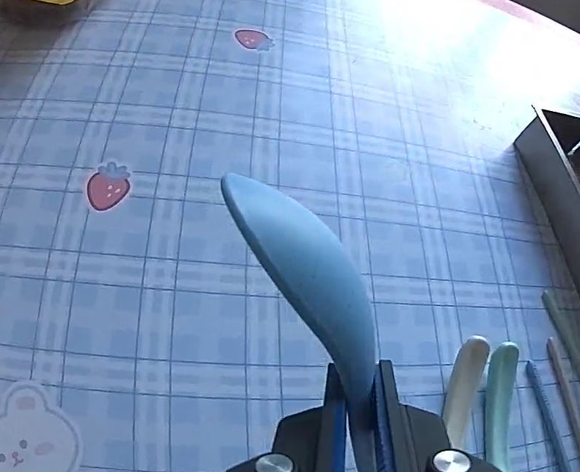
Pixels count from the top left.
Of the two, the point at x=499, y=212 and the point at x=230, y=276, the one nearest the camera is the point at x=230, y=276.
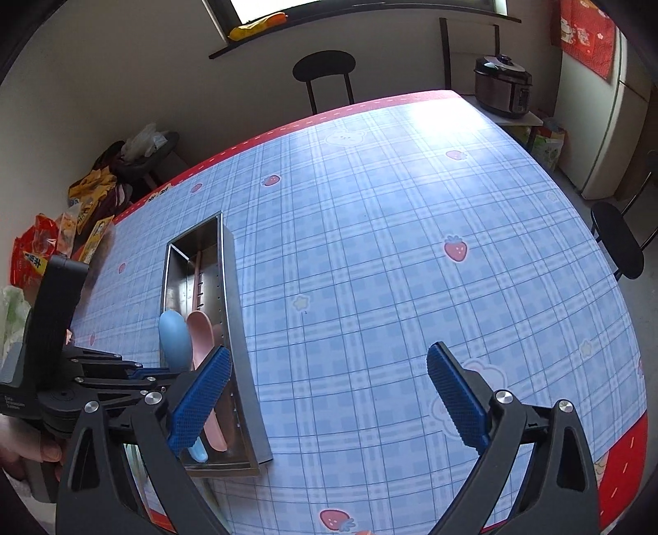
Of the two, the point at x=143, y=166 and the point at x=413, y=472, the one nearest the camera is the point at x=413, y=472.
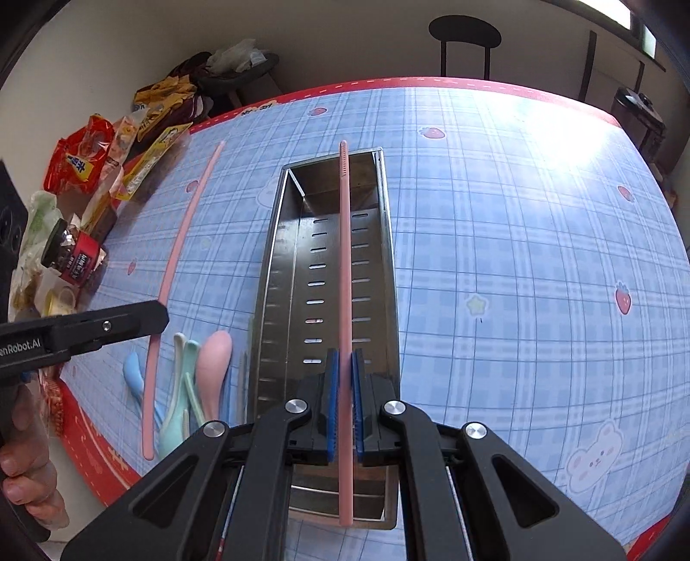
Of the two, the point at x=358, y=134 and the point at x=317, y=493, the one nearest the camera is the point at x=317, y=493.
